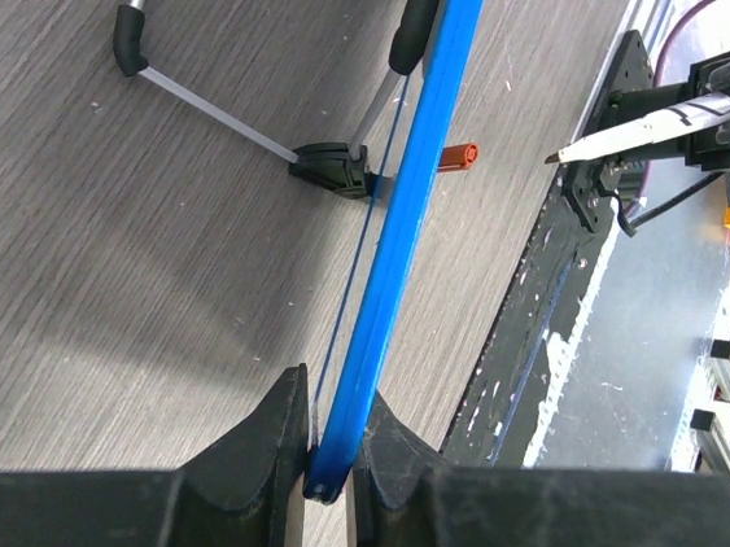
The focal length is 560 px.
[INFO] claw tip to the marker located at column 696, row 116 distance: 6 inches
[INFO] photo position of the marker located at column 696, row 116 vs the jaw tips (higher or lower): higher
